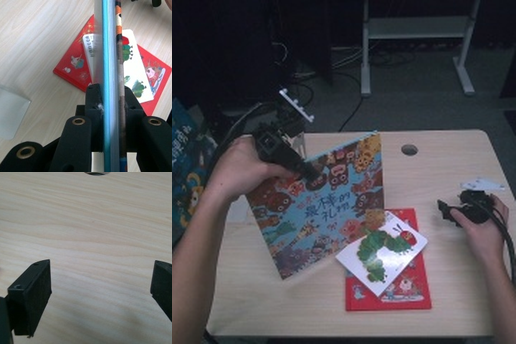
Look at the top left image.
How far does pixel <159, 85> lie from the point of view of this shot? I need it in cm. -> 37.7 cm
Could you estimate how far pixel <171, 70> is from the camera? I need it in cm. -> 39.1 cm
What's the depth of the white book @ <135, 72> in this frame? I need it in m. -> 0.355 m
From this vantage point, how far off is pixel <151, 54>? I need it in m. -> 0.389 m
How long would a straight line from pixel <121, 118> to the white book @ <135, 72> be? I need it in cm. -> 30.1 cm
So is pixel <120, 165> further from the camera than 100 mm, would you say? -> no
